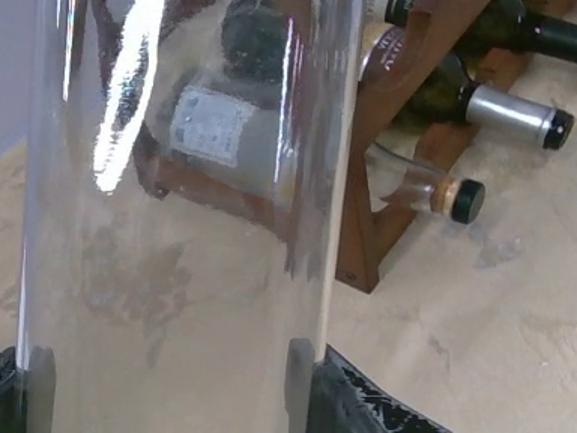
<question>Between pixel (457,293) and pixel (32,414), what's the distance? (in inches) Roughly is fine. Answer in JSON.</question>
<answer>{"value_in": 14}</answer>
<question>Along the viewing direction, how far away is pixel (457,293)? (in inches) Roughly is fine. Answer in JSON.</question>
<answer>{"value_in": 18}</answer>
<question>Pixel (140,275) and pixel (74,6): distance? (in inches) Roughly is fine. Answer in JSON.</question>
<answer>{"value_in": 2}</answer>
<question>Depth reading at pixel (74,6)? (in inches) Roughly is fine. Answer in JSON.</question>
<answer>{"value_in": 4}</answer>
<question>Looking at this photo, what's the depth of pixel (250,218)? (in inches) Roughly is fine. Answer in JSON.</question>
<answer>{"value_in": 4}</answer>
<question>1.8 inches — is pixel (166,232) closer than that to the camera? Answer in JSON.</question>
<answer>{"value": false}</answer>
<question>Estimate the distance from the camera to pixel (32,414). (in inches) Roughly is fine. Answer in JSON.</question>
<answer>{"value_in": 5}</answer>
<question>How far away from the viewer does pixel (140,275) sit? (in inches) Roughly is fine. Answer in JSON.</question>
<answer>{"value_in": 4}</answer>
